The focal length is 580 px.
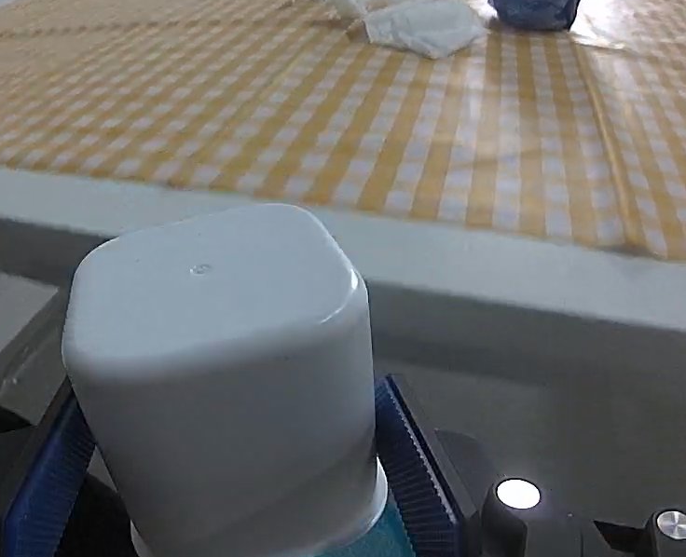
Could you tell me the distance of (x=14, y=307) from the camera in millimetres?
1061

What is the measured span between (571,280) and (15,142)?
298 mm

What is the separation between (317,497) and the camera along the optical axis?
0.364ft

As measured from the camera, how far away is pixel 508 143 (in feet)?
0.869

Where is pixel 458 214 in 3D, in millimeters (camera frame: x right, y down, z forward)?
(45, -24, 221)

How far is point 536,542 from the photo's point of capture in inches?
2.82

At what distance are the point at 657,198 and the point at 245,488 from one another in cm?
21.5

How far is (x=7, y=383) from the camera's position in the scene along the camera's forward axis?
105.0 centimetres

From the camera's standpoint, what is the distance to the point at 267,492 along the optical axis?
10.5cm

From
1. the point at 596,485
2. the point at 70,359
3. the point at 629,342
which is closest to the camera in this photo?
the point at 70,359

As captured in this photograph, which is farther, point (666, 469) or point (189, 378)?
point (666, 469)

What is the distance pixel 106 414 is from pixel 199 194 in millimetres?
161

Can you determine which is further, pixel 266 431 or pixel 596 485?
pixel 596 485

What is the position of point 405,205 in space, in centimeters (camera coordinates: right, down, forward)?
(2.5, -2.9, 22.5)

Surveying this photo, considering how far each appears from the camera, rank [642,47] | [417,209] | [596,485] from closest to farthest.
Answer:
[417,209], [642,47], [596,485]

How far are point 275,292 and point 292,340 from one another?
0.036 feet

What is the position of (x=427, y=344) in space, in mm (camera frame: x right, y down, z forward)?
(30, 23, 201)

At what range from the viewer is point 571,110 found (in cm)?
29.6

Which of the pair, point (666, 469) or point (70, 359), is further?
point (666, 469)

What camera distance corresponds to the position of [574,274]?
0.192m

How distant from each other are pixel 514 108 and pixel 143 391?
0.885 feet

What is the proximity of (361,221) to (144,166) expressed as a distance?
113 millimetres

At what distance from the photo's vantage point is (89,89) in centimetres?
34.6
